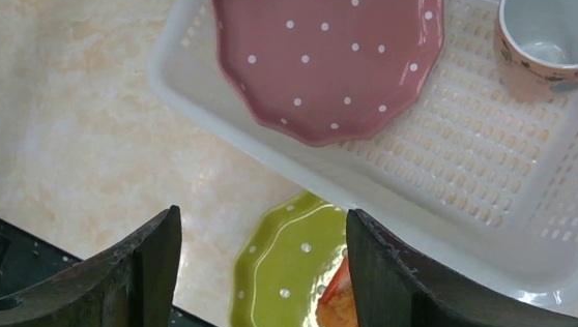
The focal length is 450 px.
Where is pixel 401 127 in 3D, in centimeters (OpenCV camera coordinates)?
(9.9, -3.2, 39.8)

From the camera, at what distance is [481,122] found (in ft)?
1.248

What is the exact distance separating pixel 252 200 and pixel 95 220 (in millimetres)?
178

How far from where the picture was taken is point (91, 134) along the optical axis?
0.495 m

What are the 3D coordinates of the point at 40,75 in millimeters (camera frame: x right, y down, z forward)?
(-305, -109, 535)

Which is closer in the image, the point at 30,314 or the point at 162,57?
the point at 30,314

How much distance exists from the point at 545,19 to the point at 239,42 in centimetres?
22.9

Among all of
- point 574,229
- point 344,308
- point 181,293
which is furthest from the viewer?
point 181,293

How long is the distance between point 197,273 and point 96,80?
0.256 metres

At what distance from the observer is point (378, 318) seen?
10.5 cm

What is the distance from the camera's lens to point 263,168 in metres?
0.431

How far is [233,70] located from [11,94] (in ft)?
1.214

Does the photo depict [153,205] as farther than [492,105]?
Yes

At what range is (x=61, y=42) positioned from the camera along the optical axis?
53.6 cm

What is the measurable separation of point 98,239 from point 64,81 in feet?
0.654

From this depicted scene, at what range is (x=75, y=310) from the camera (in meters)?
0.069

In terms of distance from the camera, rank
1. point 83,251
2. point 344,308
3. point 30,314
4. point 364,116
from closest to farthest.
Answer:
point 30,314
point 344,308
point 364,116
point 83,251

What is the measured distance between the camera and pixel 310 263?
39.1 cm

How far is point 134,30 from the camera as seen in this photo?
509 mm

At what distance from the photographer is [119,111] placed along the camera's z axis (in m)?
0.491

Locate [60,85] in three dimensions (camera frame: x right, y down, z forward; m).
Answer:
(-0.273, -0.093, 0.522)

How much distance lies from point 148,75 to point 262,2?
110 millimetres
